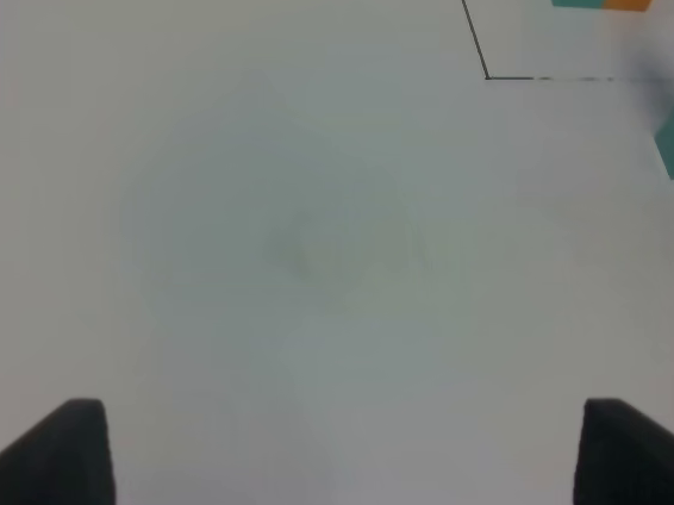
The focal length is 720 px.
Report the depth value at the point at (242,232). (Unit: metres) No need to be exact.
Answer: 0.41 metres.
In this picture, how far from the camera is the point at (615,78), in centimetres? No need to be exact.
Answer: 51 centimetres.
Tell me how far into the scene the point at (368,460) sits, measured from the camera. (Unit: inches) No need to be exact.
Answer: 14 inches.
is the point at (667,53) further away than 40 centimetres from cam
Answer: Yes.
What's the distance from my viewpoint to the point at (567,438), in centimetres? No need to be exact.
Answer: 36 centimetres.
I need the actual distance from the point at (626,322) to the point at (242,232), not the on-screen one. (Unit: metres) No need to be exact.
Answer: 0.22 metres.
